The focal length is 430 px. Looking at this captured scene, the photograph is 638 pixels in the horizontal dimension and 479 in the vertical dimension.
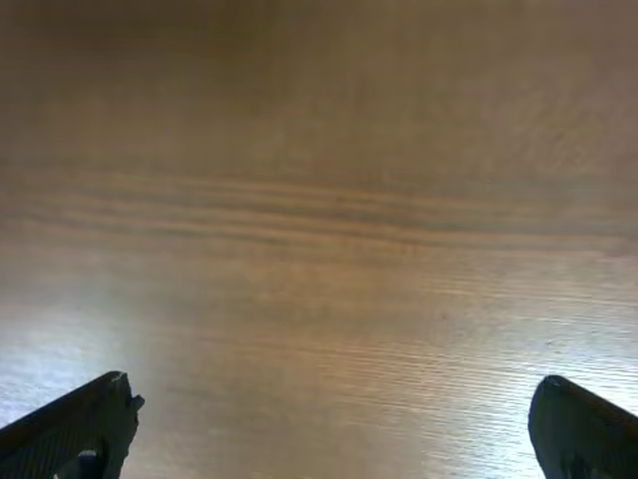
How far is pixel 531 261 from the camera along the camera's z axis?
0.812 ft

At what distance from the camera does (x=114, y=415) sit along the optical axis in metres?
0.09

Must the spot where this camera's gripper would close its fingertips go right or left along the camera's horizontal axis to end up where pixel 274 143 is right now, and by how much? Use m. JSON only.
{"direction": "left", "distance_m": 0.030}

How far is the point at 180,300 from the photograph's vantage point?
29.2 cm

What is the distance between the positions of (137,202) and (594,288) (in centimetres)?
29.0

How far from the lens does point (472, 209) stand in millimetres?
252

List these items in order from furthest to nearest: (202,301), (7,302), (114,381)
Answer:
(7,302)
(202,301)
(114,381)

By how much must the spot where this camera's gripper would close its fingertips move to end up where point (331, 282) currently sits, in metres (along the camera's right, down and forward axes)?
(0.005, -0.007, 0.176)

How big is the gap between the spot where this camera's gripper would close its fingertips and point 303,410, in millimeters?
202

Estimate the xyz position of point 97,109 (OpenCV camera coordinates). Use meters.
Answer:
(-0.149, -0.087, 0.293)

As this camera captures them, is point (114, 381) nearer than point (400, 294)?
Yes

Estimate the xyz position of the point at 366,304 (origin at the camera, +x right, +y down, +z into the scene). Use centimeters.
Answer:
(3.0, 4.0, 26.8)

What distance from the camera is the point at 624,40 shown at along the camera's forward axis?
229mm

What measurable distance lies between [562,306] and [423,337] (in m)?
0.08

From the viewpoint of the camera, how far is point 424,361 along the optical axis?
264 millimetres

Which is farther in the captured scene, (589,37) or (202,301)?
(202,301)

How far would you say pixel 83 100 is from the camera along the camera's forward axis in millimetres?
295

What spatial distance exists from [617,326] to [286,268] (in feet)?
0.65

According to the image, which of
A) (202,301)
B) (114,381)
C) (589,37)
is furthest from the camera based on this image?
(202,301)

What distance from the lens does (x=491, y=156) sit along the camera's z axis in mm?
247

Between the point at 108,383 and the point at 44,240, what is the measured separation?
0.27 metres

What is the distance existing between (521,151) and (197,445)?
0.28 metres

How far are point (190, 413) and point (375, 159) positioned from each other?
0.21 meters

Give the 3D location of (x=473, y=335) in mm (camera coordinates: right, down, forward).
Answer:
(94, 58, 257)

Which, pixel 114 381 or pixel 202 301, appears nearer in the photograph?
pixel 114 381

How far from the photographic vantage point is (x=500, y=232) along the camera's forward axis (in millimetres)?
250

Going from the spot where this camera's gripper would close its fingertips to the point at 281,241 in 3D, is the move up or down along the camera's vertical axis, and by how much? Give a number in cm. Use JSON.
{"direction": "up", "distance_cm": 3.3}
